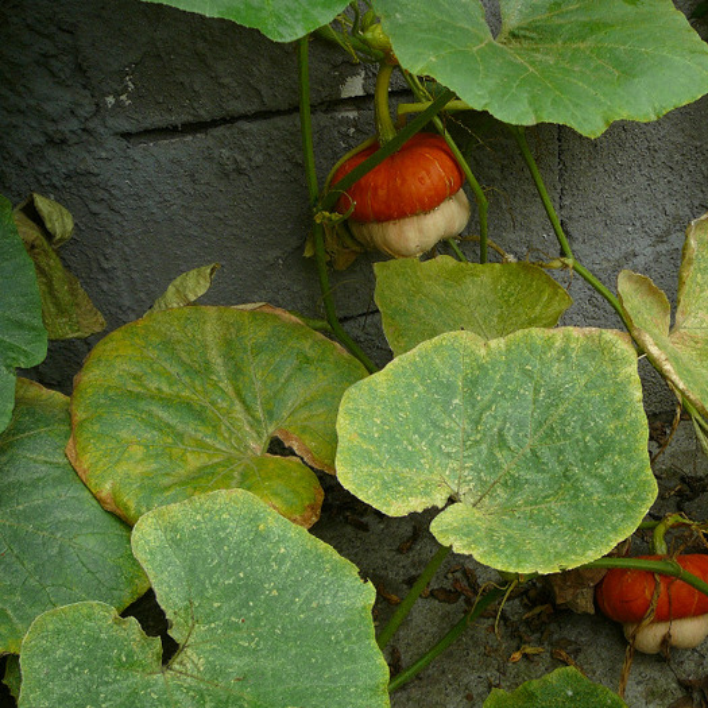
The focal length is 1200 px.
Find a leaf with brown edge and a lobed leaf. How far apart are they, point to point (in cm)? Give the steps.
Leaf with brown edge: pixel (208, 409), depth ≈ 95.8 cm
Lobed leaf: pixel (505, 444), depth ≈ 87.2 cm
Offset in the image plane ≈ 23.6 cm
Depth offset = 95.8 - 87.2 = 8.6 cm
Total distance = √(offset in the image plane² + depth offset²) = √(23.6² + 8.6²) = 25.1 cm
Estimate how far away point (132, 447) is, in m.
0.912
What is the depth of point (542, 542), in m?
0.802
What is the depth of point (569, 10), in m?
0.941
